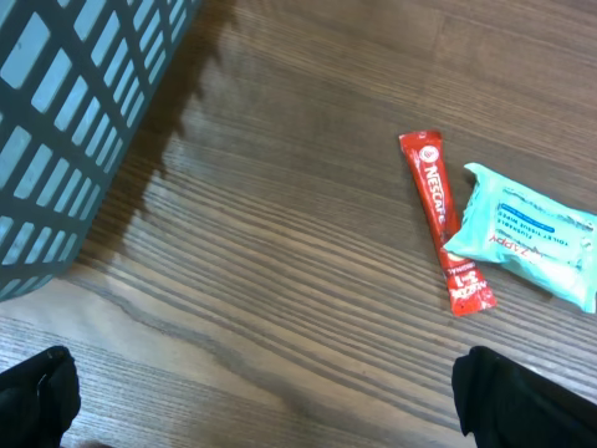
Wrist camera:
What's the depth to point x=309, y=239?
about 12.9 in
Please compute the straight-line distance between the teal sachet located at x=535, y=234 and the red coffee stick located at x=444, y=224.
about 2.6 in
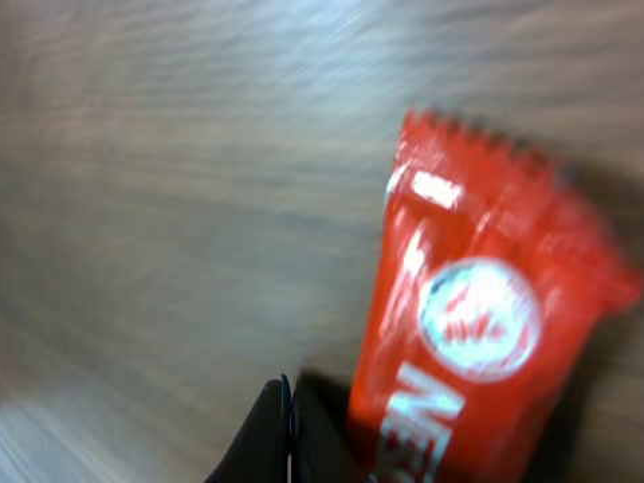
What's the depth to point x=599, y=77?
about 2.0 in
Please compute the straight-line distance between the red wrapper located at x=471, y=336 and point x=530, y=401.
about 0.4 in
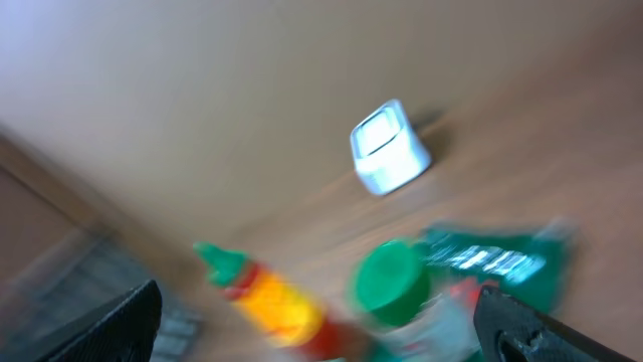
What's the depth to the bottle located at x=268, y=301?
about 12.4 in
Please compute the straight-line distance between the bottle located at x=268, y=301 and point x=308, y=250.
about 10.5 in
